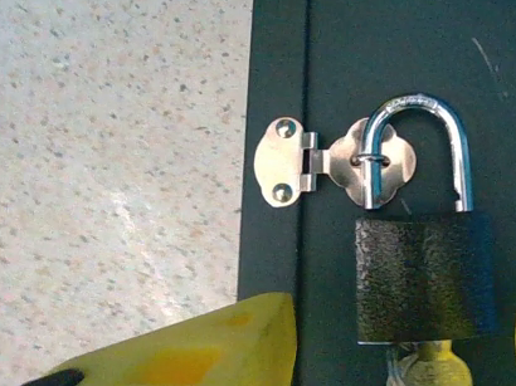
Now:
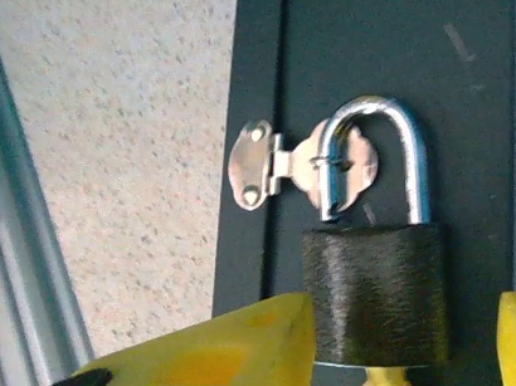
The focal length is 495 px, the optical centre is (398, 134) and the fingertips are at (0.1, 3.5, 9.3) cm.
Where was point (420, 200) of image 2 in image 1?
[466, 191]
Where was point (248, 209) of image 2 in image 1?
[279, 206]
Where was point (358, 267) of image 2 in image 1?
[418, 250]
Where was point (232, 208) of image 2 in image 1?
[259, 205]
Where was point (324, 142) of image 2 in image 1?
[363, 140]
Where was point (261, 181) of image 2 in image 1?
[293, 179]
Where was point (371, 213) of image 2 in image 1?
[404, 205]
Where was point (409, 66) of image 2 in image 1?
[440, 71]
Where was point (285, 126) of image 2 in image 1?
[313, 124]
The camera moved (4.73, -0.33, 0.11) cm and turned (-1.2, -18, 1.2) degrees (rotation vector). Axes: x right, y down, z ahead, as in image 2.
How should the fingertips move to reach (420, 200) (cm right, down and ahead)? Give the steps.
Same point in image 1: (466, 191)
Lens distortion: small
Corrected for the turn = (466, 191) rotated by (1.2, 18, -1.2) degrees = (638, 182)
Disparity in x = 638 - 420 = 218 px
Pixels from centre = 638 - 398 = 240 px
Depth = (focal length · move right - pixels from centre · move ahead) / disparity = (495 · 4.73 - 240 · 0.11) / 218 = (2341.35 - 26.4) / 218 = 2314.95 / 218 = 10.6 cm
Right of the camera = (x - centre x) · depth / focal length = (420 - 398) · 10.6 / 495 = 0.5 cm
Down from the camera = (y - centre y) · depth / focal length = (200 - 134) · 10.6 / 495 = 1.4 cm
From the fingertips = (right, down, depth) - fingertips = (0.5, 1.4, 10.6) - (0.1, 3.5, 9.3) = (0.4, -2.1, 1.3) cm
Would the fingertips close on that exact spot? no
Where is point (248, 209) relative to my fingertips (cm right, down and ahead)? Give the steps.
Same point in image 1: (279, 206)
Lens distortion: small
Corrected for the turn = (279, 206) rotated by (1.2, 18, -1.2) degrees = (438, 195)
Disparity in x = 438 - 248 = 190 px
Pixels from centre = 438 - 398 = 40 px
Depth = (focal length · move right - pixels from centre · move ahead) / disparity = (495 · 4.73 - 40 · 0.11) / 190 = (2341.35 - 4.4) / 190 = 2336.95 / 190 = 12.3 cm
Right of the camera = (x - centre x) · depth / focal length = (248 - 398) · 12.3 / 495 = -3.7 cm
Down from the camera = (y - centre y) · depth / focal length = (209 - 134) · 12.3 / 495 = 1.9 cm
From the fingertips = (right, down, depth) - fingertips = (-3.7, 1.9, 12.3) - (0.1, 3.5, 9.3) = (-3.8, -1.6, 3.0) cm
Would the fingertips close on that exact spot? no
